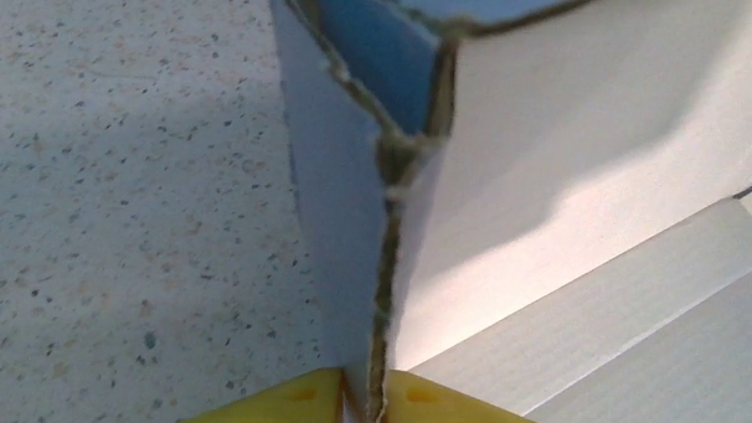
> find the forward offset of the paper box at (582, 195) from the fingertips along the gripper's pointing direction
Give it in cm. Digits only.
5.4
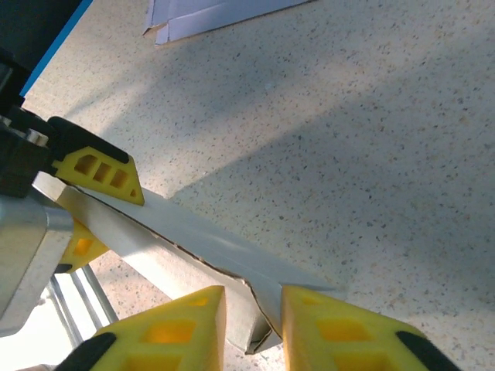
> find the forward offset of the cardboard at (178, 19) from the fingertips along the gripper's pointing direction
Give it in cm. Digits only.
38.1
